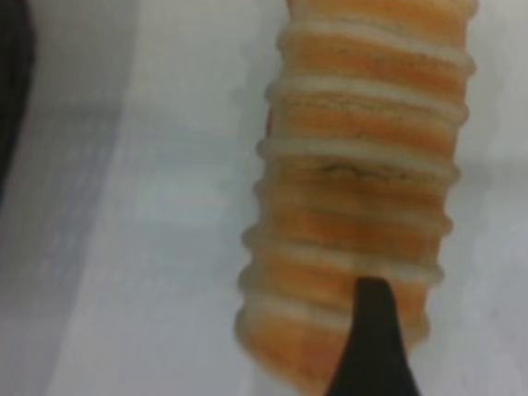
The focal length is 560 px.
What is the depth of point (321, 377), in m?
0.16
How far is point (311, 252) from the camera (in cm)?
16.0
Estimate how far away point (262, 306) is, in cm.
16.3
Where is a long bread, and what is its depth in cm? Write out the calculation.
Location: (365, 165)
Opposite edges: (262, 157), (451, 185)
Size in the image = √((451 - 262)² + (185 - 157)²) = 191 px
Physical size ≈ 5.9 cm
Distance from the camera = focal length · physical size / size in the image = 560 · 5.9 / 191 = 17.3 cm
